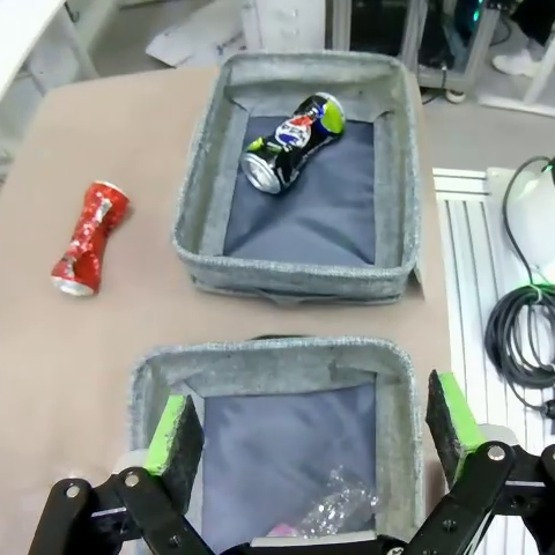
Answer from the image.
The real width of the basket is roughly 22.3 cm.
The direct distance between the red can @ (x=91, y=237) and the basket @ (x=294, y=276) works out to 22.9 cm.
